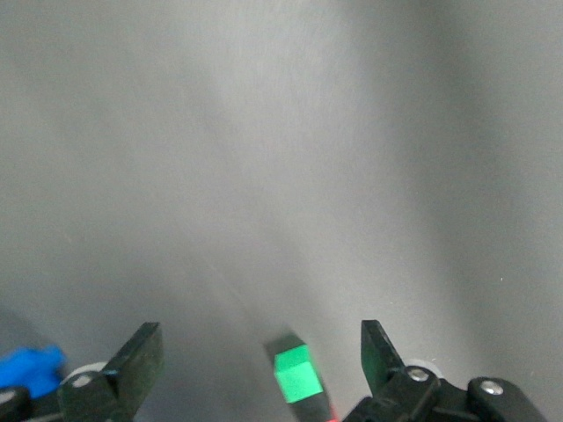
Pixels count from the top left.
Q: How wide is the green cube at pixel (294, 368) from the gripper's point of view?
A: I'd put it at 0.038 metres.
